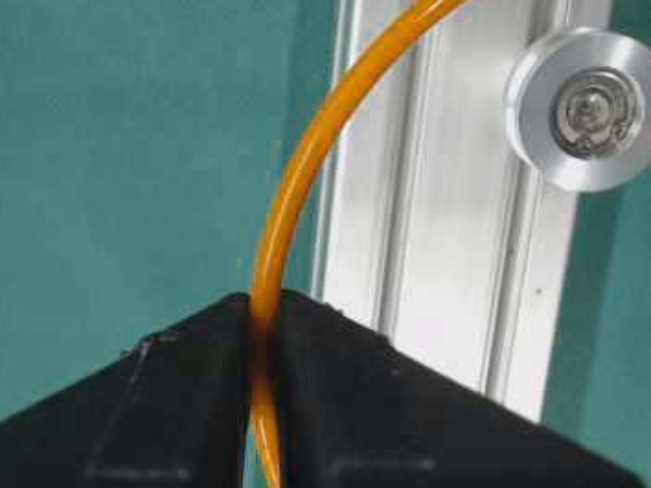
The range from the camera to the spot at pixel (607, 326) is 335 mm.
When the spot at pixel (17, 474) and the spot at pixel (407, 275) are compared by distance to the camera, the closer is the spot at pixel (17, 474).
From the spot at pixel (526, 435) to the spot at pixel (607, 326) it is 248 mm.
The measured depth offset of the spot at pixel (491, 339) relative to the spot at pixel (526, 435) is 206 mm.
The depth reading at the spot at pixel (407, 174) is 283 mm.
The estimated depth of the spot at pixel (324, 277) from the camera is 290 mm.
